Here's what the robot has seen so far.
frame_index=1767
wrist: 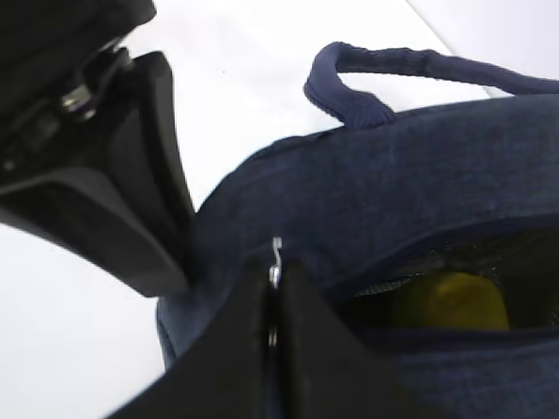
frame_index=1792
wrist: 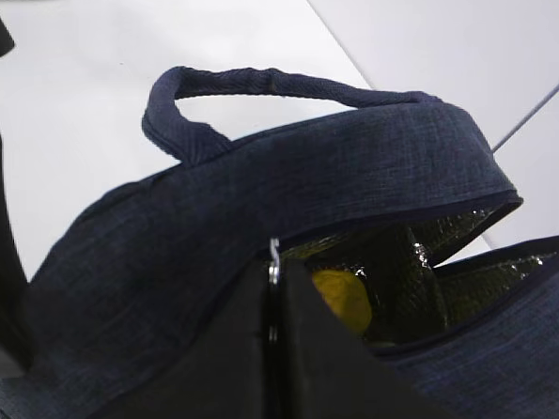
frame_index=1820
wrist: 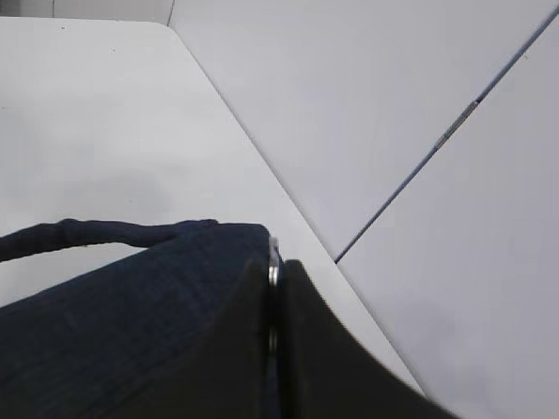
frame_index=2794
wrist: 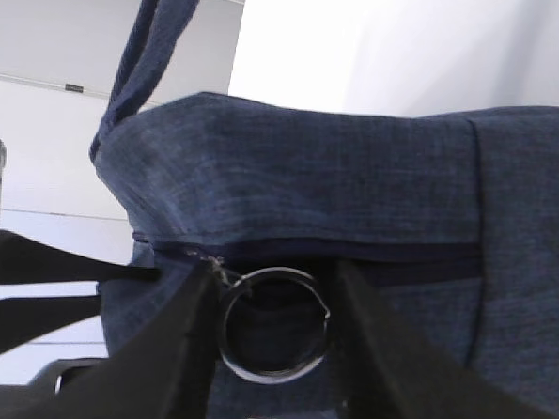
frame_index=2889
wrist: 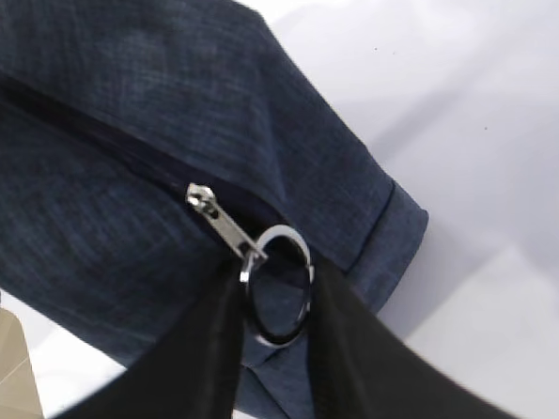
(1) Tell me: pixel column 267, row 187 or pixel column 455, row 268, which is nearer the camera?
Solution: pixel column 267, row 187
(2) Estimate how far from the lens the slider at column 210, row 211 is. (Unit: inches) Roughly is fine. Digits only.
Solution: 4
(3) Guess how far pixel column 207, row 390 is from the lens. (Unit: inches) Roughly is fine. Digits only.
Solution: 3
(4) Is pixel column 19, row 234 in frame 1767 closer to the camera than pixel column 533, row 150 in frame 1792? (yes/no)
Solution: yes
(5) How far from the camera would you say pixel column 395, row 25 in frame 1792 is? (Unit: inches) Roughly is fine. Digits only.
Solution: 18
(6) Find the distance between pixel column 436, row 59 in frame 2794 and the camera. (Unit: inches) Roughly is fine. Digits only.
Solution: 12
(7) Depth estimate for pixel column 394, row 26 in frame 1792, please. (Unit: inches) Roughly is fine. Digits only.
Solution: 19
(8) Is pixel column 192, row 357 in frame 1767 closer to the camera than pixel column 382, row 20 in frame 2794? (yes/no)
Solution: yes
